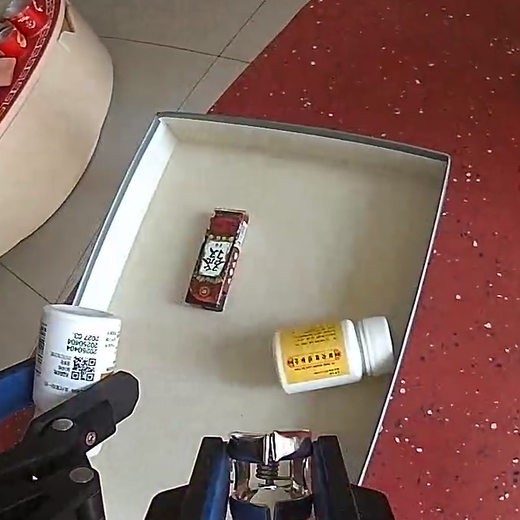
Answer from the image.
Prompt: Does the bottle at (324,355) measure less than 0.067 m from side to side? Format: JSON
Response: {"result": true}

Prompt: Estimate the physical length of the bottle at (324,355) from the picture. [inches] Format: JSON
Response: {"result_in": 2.4}

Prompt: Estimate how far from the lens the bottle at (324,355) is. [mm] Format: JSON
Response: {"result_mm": 247}

